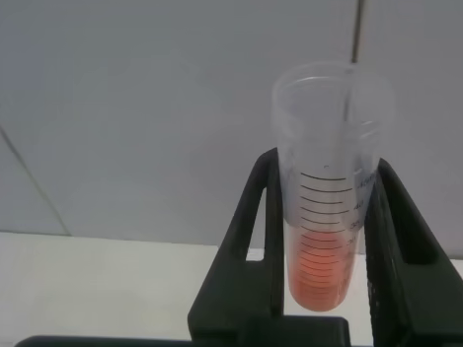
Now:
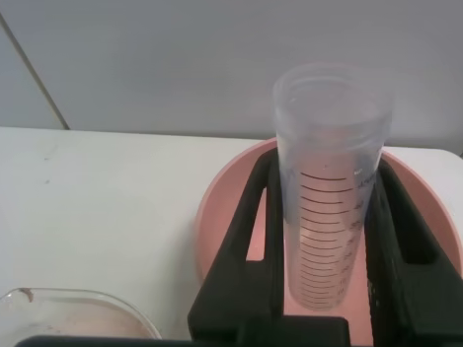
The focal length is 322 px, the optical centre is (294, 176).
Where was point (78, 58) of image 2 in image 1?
hidden
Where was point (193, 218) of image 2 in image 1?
hidden
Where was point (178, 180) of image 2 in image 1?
hidden
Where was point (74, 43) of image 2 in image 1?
hidden
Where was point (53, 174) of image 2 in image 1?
hidden
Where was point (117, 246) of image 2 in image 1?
hidden
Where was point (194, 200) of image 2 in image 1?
hidden
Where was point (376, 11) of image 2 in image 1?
out of view
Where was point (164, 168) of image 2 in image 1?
hidden
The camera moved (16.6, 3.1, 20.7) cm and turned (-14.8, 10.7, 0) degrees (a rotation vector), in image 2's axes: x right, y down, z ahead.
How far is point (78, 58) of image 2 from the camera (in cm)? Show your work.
Same point in image 1: hidden, so can't triangulate
Depth ~ 23.0 cm
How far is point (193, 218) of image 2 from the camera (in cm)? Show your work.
Same point in image 1: hidden, so can't triangulate
Depth ~ 24.7 cm
